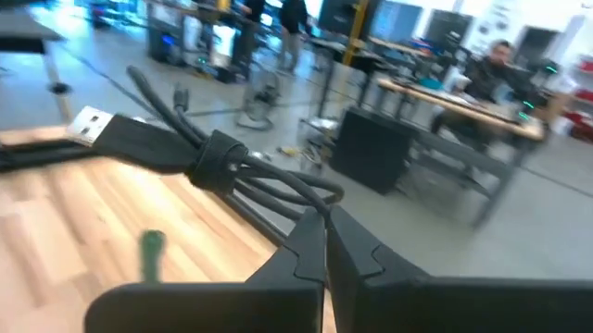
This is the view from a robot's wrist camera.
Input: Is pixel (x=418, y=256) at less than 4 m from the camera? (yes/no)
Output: Yes.
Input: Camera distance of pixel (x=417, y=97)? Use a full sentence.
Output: The estimated depth of pixel (x=417, y=97) from the camera is 2.43 m.
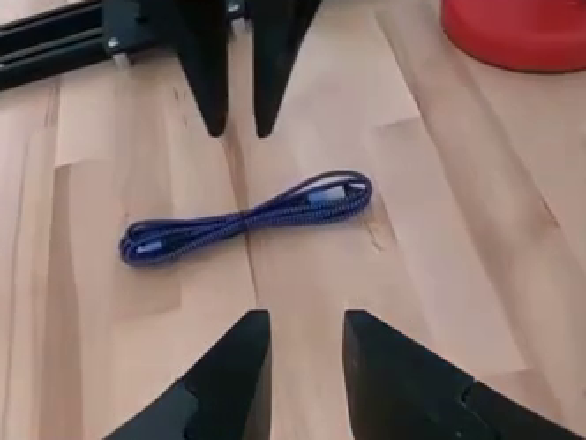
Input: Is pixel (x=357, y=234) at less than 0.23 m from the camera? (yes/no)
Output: No.
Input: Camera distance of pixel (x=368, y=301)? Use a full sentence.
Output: The estimated depth of pixel (x=368, y=301) from the camera is 0.34 m.
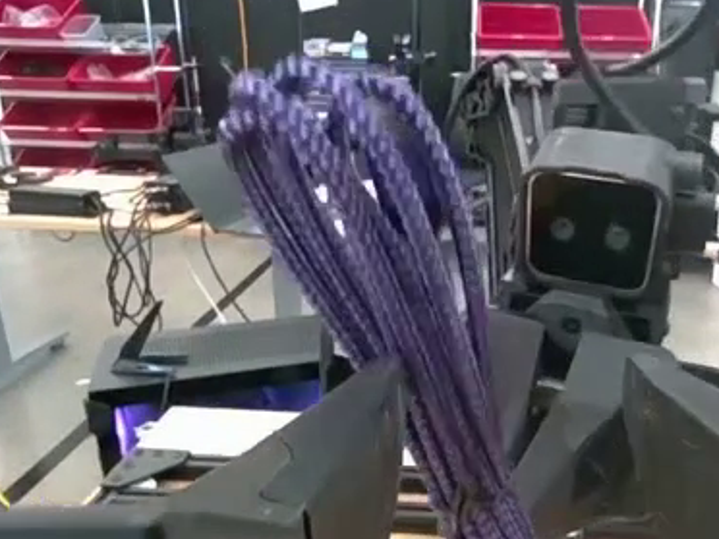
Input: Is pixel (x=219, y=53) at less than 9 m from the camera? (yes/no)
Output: Yes.
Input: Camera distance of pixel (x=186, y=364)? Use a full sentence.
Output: The estimated depth of pixel (x=186, y=364) from the camera is 1.28 m.
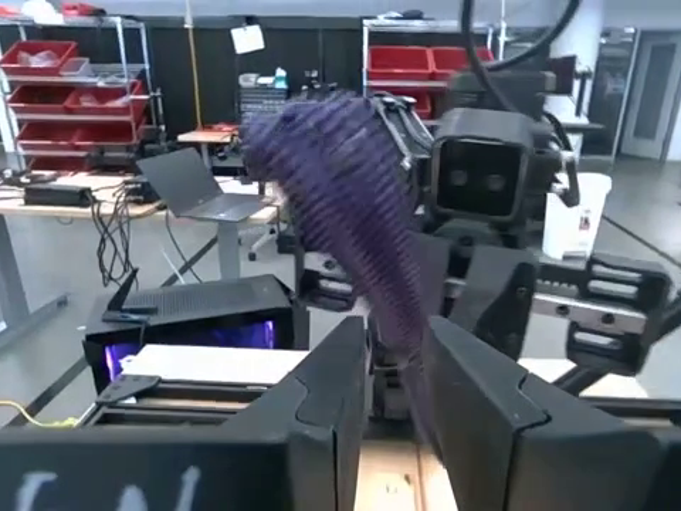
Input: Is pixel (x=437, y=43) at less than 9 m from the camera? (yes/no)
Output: Yes.
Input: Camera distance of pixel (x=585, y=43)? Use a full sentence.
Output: The estimated depth of pixel (x=585, y=43) from the camera is 4.42 m.
